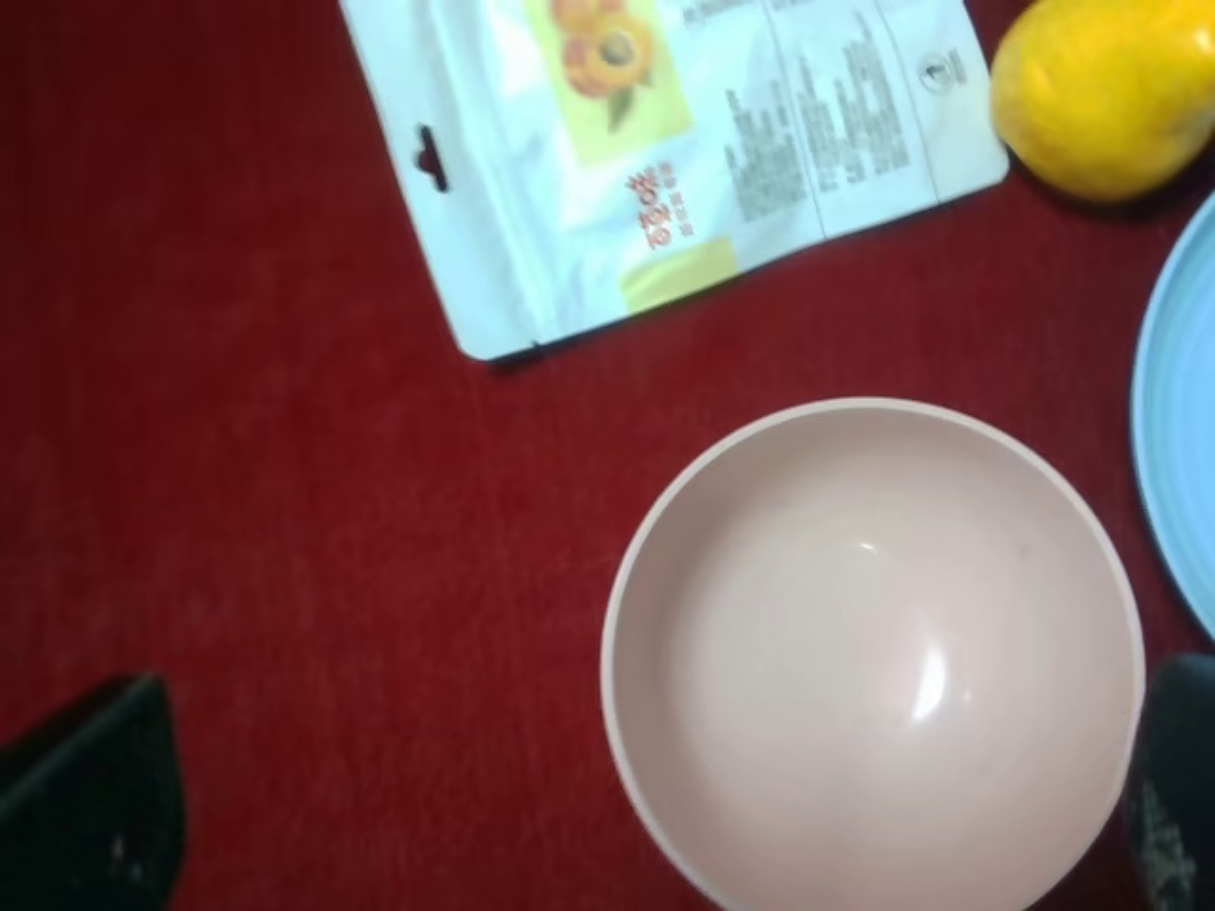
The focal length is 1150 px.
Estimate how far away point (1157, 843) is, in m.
0.117
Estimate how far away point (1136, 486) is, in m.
0.394
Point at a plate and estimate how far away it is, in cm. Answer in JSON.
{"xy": [1176, 416], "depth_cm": 39.1}
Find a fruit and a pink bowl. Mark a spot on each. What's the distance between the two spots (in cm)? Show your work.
Fruit: at (1113, 84), depth ~ 34.8 cm
Pink bowl: at (874, 655), depth ~ 37.7 cm
Gap across the image ~ 18.8 cm
Depth gap = 37.7 - 34.8 = 2.9 cm
Distance = sqrt(gap across the image**2 + depth gap**2) = sqrt(18.8**2 + 2.9**2) = 19.0 cm
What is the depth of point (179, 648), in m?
0.374
